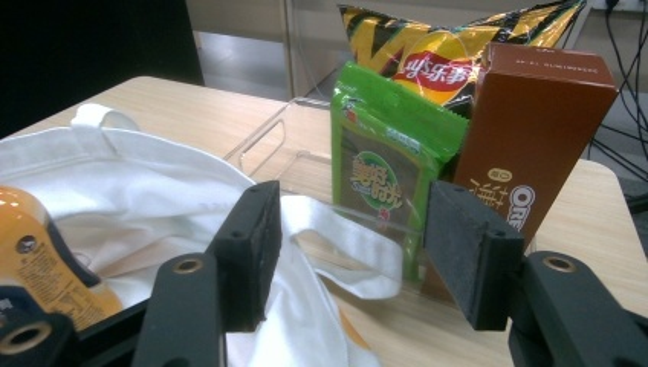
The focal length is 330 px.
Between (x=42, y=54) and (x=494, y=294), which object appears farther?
(x=42, y=54)

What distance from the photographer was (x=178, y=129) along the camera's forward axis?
496mm

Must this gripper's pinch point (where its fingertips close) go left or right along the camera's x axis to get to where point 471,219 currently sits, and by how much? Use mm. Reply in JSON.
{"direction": "right", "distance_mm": 25}

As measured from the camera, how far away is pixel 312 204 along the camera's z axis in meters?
0.163

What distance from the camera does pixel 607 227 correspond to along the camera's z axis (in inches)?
12.99

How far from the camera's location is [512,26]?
22.6cm

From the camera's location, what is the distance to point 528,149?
0.547ft

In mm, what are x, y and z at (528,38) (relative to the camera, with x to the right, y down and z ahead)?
(137, -98, 222)

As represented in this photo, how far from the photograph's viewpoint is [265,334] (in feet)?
0.574

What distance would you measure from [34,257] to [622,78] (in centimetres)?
164.7

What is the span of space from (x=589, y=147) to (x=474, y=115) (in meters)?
1.729

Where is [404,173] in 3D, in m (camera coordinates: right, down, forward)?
(0.055, -0.007, 0.227)

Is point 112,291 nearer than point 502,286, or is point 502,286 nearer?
point 502,286

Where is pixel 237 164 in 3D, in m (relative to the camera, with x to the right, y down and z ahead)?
(-0.083, -0.019, 0.322)

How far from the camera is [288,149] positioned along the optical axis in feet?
1.473

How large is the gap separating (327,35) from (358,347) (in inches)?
62.78

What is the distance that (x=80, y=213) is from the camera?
10.04 inches

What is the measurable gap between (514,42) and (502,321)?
21.6cm

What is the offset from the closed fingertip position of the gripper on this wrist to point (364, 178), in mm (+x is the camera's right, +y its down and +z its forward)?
(24, -11, 157)

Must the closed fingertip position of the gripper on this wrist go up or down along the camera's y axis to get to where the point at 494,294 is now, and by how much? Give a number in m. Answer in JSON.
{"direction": "down", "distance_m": 0.017}

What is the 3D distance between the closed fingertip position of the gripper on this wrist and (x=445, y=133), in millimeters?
104

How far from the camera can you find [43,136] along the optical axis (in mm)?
237

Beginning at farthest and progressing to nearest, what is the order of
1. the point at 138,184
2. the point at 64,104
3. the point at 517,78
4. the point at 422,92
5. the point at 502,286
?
the point at 64,104 > the point at 138,184 > the point at 422,92 > the point at 517,78 > the point at 502,286

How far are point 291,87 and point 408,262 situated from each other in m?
1.696

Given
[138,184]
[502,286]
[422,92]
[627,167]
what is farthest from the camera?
[627,167]

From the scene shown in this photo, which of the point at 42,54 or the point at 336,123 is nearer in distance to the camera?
the point at 336,123

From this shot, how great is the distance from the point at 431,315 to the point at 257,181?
23.9cm
